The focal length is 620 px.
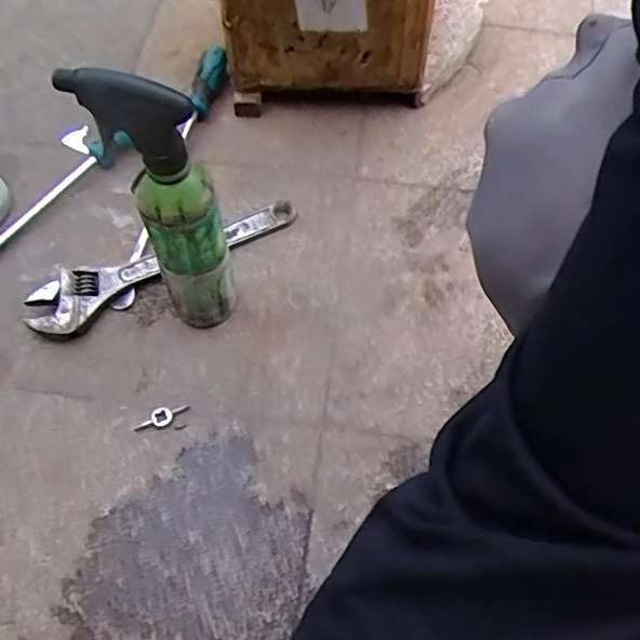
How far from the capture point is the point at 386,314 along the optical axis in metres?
0.618

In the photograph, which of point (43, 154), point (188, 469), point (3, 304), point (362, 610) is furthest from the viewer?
point (43, 154)

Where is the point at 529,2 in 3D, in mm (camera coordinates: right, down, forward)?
(296, -449, 881)

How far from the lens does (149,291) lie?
0.622m

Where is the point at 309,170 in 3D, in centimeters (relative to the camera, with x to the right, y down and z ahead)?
(-1.2, -17.4, 72.3)

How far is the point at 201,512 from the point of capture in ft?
1.724

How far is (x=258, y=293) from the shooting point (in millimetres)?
626

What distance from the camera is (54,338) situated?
590 mm

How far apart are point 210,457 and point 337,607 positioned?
325mm

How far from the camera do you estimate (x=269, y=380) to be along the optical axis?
1.908ft

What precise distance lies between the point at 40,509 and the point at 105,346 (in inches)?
6.07

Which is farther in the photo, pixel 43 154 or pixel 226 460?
pixel 43 154

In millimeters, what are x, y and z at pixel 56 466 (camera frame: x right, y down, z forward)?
(-227, 126, 537)

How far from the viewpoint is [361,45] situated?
2.209 feet

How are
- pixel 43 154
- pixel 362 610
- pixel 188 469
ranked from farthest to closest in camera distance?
pixel 43 154 > pixel 188 469 > pixel 362 610

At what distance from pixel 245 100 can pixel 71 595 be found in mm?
543

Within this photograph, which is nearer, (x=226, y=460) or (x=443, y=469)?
(x=443, y=469)

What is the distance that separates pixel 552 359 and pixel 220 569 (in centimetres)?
39.1

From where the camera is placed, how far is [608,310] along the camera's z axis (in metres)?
0.184

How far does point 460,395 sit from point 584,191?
0.380 meters

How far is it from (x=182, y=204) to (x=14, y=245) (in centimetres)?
28.1

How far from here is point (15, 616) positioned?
1.587 ft

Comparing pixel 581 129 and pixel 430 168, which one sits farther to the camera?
pixel 430 168
